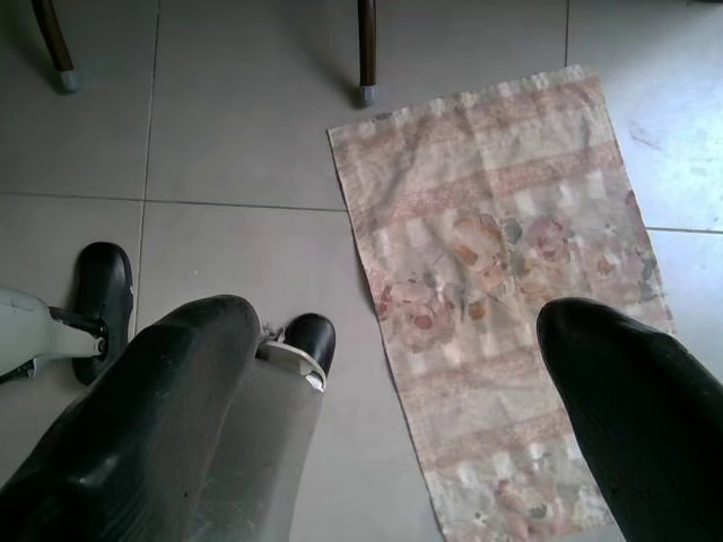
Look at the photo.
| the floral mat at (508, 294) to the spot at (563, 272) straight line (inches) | 3 |
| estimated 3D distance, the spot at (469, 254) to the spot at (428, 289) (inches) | 3 |
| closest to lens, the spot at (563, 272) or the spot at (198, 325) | spot at (198, 325) |
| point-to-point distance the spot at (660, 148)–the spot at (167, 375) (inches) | 30 |
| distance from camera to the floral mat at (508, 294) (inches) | 25 |
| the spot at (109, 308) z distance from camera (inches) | 24 |
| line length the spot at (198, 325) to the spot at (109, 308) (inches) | 24 |
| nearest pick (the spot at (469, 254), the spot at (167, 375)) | spot at (167, 375) |
